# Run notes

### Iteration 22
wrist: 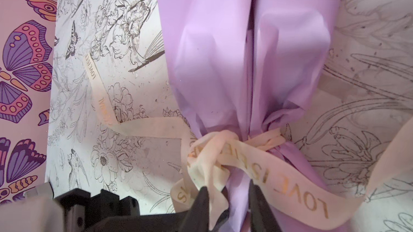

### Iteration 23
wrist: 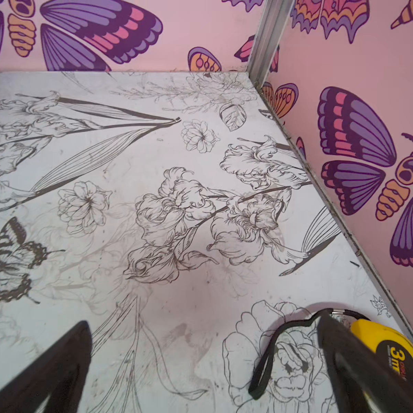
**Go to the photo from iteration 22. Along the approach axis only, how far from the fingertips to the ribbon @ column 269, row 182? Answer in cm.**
roughly 0.7 cm

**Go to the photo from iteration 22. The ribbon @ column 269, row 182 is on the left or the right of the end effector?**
right

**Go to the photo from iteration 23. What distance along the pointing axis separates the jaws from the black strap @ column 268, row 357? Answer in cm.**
roughly 6.1 cm

